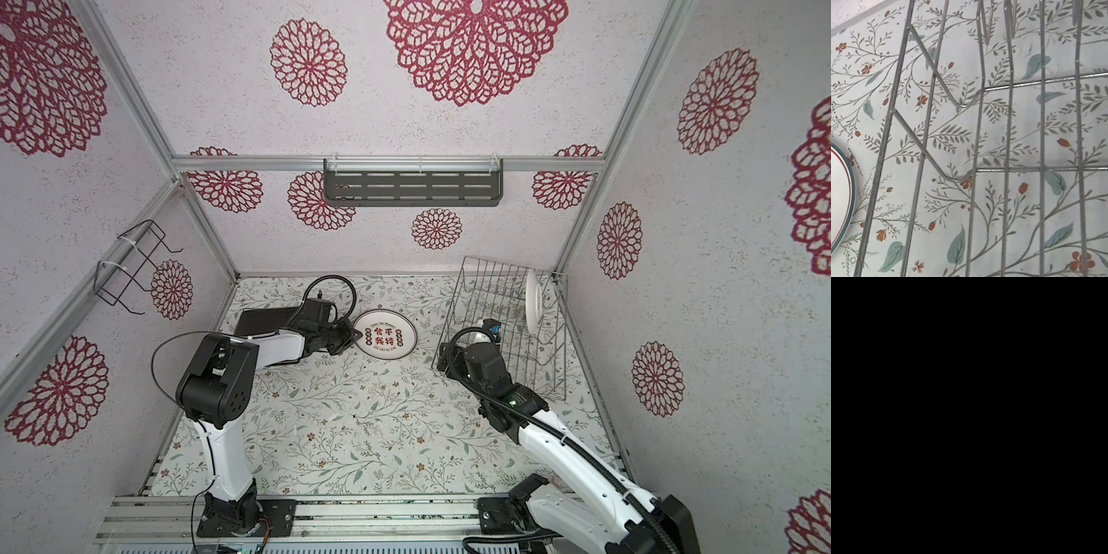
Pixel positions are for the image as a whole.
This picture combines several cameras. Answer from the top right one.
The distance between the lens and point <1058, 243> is 28.0 centimetres.
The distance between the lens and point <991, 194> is 31.0 centimetres.
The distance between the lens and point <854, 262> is 29.8 centimetres.
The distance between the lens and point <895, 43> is 44.3 centimetres.
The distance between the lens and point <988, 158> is 32.8 centimetres.
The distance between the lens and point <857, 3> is 51.9 centimetres.
